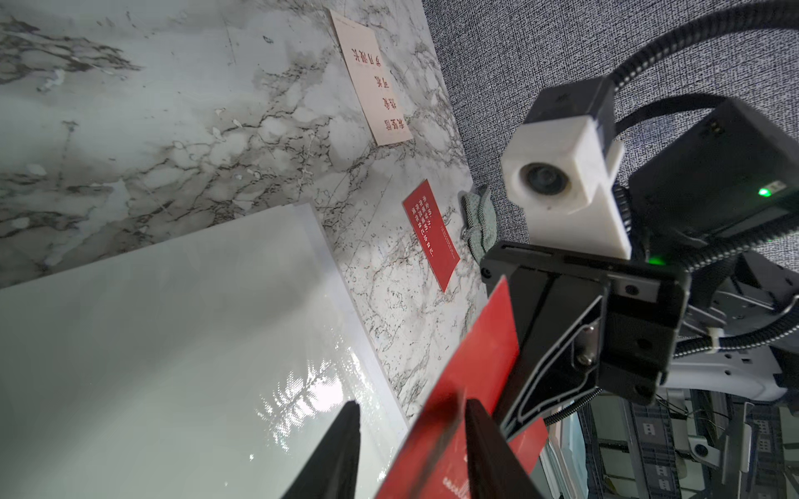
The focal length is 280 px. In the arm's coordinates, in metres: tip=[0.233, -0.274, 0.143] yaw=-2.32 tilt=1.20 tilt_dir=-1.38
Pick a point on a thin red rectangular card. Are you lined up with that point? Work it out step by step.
Thin red rectangular card: at (420, 205)
Spot straight below the gripper: (236, 398)
Offset right in the image ≈ 0.211 m
Offset up in the image ≈ 0.222 m
Image right, in the arm's axes = (cos(yaw), sin(yaw)) = (cos(-2.32), sin(-2.32)) = (-0.681, -0.732)
Image up, in the arm's axes = (-sin(yaw), cos(yaw)) = (0.732, -0.681)
Move = offset right × image right + offset up × image up = 0.211 × (-0.681, -0.732) + 0.222 × (0.732, -0.681) = (0.019, -0.306) m
New position = tip + move = (0.233, -0.274) + (0.019, -0.306) = (0.252, -0.580) m
Distance to move = √(0.019² + (-0.306)²) = 0.307 m
Lined up (within 0.02 m)? 0.307 ≥ 0.02, so no
